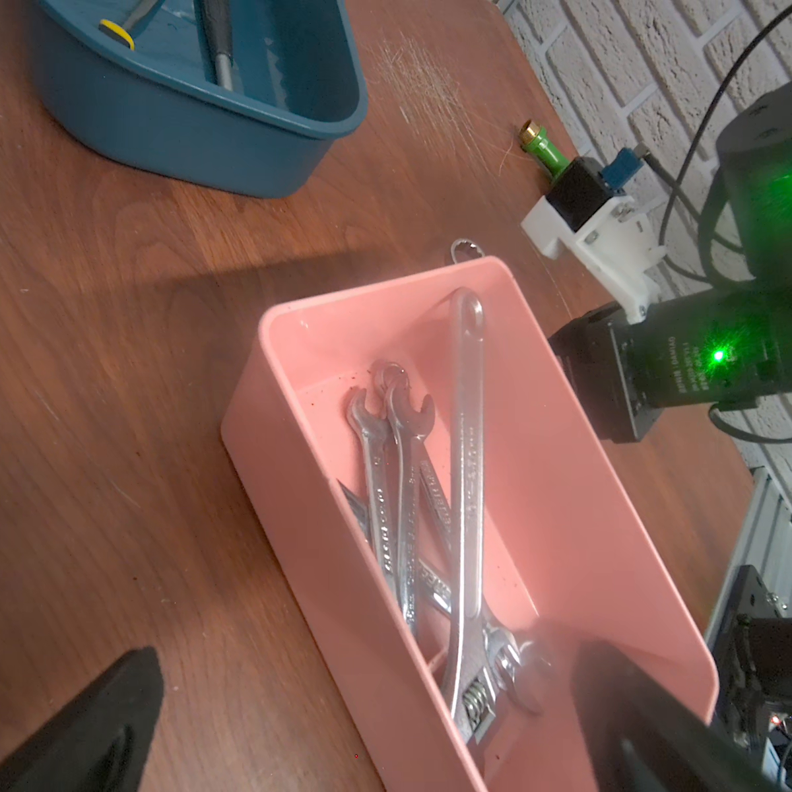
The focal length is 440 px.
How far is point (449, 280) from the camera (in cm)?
22.3
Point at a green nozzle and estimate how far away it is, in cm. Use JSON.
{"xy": [533, 138], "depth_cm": 49.0}
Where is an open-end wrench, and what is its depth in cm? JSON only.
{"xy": [370, 427], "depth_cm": 24.6}
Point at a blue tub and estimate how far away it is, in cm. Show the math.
Pixel: (141, 103)
Edge pixels: (42, 98), (366, 98)
Span in pixels = 366 - 42 = 324 px
Real span ~ 15.2 cm
Depth = focal length * real span / span in pixels = 440 * 15.2 / 324 = 20.6 cm
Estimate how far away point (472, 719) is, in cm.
22.2
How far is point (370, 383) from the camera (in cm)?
26.1
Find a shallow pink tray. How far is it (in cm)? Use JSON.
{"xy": [573, 567], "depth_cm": 25.6}
